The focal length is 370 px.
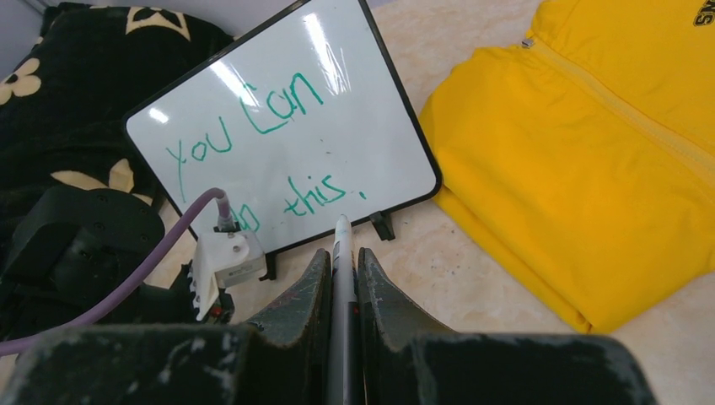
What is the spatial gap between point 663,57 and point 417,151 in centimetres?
22.0

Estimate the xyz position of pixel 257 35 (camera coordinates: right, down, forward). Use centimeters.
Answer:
(-9.1, -15.4, 33.0)

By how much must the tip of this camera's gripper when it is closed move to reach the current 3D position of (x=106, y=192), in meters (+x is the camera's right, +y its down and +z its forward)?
(-0.169, -0.029, 0.100)

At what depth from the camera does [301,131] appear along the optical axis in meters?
0.36

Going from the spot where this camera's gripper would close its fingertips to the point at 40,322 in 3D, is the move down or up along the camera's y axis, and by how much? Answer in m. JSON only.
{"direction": "down", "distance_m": 0.054}

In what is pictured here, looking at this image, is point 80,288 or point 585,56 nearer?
point 80,288

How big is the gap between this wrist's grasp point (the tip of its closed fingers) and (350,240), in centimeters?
2.1

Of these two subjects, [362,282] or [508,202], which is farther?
[508,202]

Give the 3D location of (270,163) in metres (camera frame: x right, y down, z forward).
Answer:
(-0.091, -0.044, 0.380)

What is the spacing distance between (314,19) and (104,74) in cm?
48.0

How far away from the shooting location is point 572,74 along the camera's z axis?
13.67 inches

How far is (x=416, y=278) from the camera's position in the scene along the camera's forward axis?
0.36m

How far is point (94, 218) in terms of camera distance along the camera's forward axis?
0.23m

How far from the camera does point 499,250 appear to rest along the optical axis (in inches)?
12.69

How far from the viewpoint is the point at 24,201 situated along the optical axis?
1.604 ft

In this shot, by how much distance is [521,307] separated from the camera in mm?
309

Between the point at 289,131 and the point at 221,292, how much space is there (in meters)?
0.17

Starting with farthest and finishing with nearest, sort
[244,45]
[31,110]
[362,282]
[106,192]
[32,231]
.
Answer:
[31,110]
[244,45]
[106,192]
[32,231]
[362,282]

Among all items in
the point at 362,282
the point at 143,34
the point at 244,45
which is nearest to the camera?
the point at 362,282

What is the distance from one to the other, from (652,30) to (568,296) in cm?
24.9

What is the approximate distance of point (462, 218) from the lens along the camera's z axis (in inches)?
13.96

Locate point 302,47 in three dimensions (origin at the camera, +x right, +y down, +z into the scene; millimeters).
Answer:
(-50, -141, 326)

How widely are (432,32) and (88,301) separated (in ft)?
1.73

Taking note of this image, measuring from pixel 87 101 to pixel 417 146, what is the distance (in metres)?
0.55

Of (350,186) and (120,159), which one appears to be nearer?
(350,186)

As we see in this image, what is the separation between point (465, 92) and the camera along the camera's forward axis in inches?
14.50

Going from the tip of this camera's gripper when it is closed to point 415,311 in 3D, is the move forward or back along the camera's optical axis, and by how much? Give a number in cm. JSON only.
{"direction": "back", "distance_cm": 6.5}
